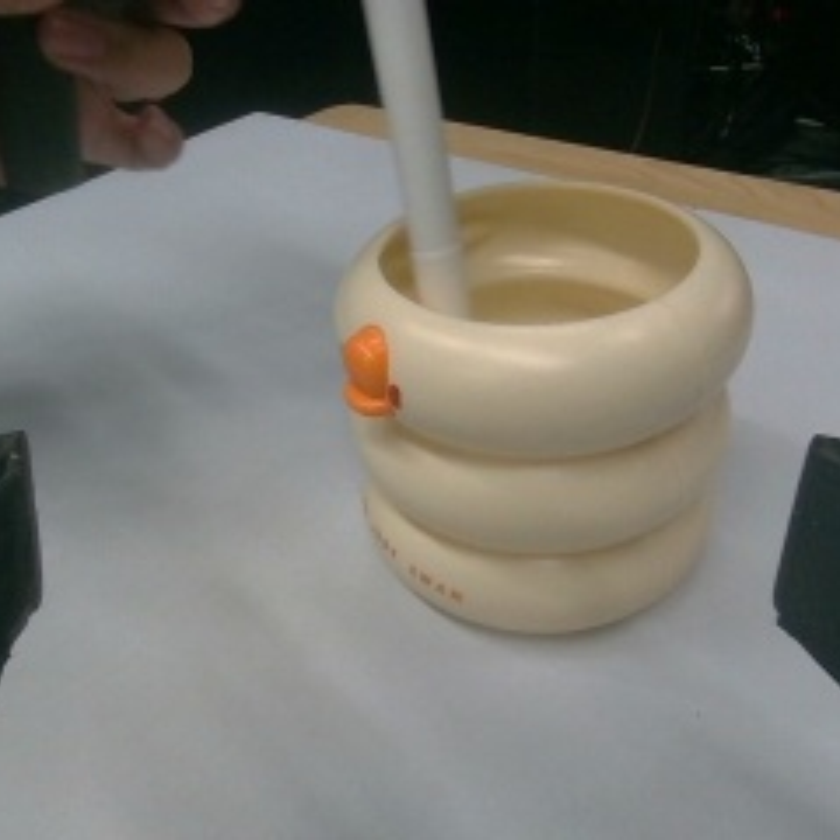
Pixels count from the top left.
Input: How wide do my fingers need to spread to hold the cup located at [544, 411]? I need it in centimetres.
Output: 9.3 cm
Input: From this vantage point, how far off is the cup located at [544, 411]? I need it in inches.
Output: 6.5 in
